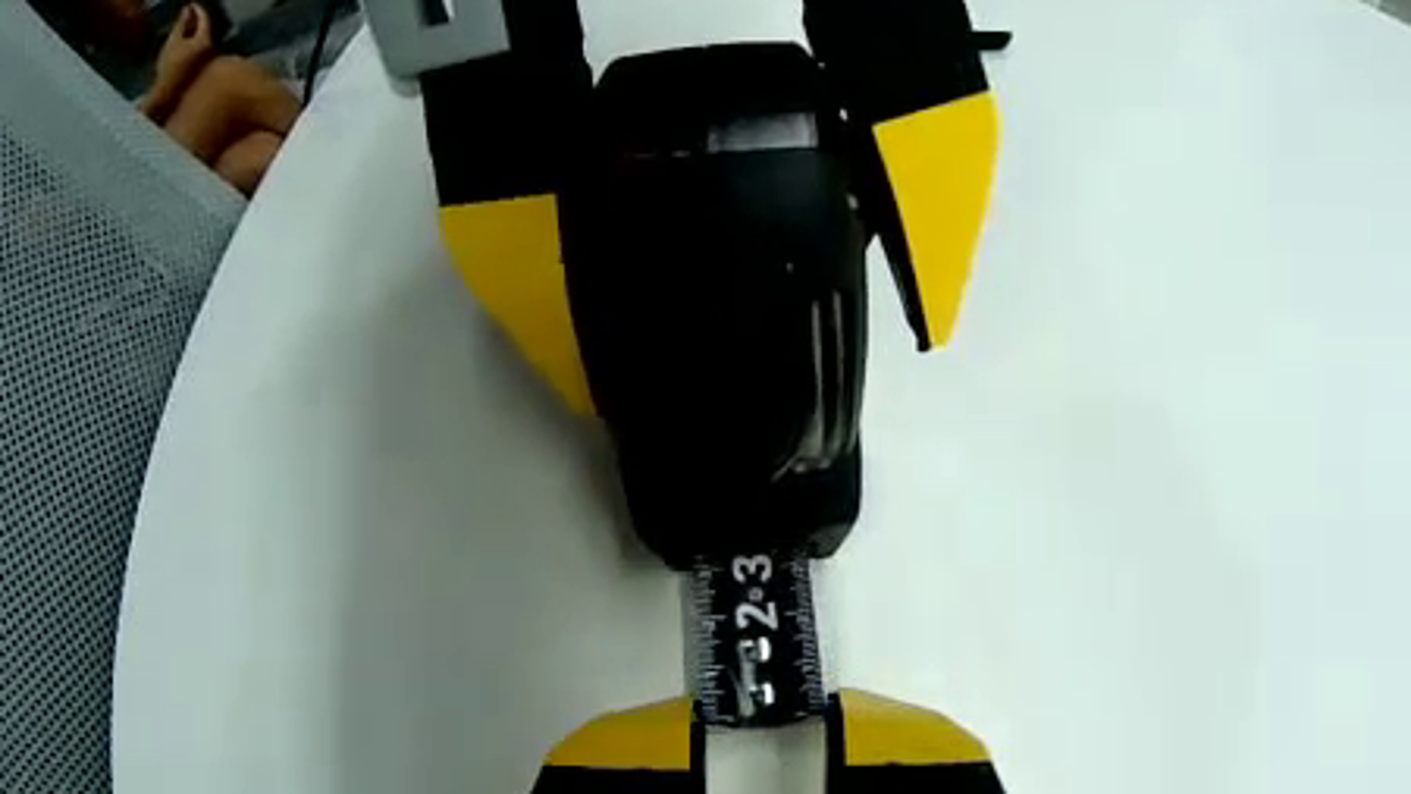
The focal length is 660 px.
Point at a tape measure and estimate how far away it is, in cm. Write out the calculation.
Pixel: (754, 638)
Endpoints: (690, 649), (815, 632)
Size in the image = sqrt((815 - 690)^2 + (649 - 632)^2) = 126 px
Actual size ≈ 2.4 cm
Distance from the camera = focal length * actual size / size in the image = 660 * 2.4 / 126 = 12.6 cm
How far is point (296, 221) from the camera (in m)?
0.20
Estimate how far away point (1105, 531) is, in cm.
14.3
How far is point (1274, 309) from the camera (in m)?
0.18
